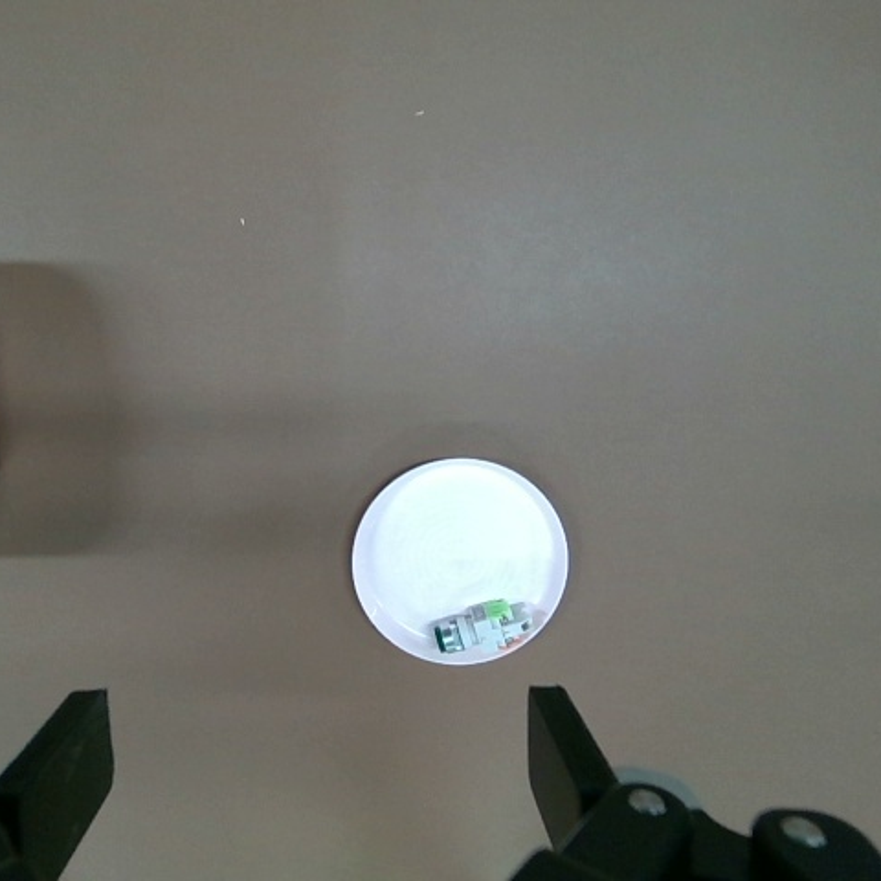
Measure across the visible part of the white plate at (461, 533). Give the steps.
True size: about 18.5 cm
Opposite edges: (353, 562), (568, 562)
Apparent size = 568 - 353 = 215 px
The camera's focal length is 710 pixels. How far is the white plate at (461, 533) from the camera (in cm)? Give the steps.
Depth = focal length * true size / apparent size = 710 * 18.5 / 215 = 61.1 cm
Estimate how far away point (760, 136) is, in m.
0.559
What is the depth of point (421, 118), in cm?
56.6
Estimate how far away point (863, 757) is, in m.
0.639
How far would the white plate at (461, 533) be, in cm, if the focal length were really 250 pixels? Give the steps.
Depth = focal length * true size / apparent size = 250 * 18.5 / 215 = 21.5 cm
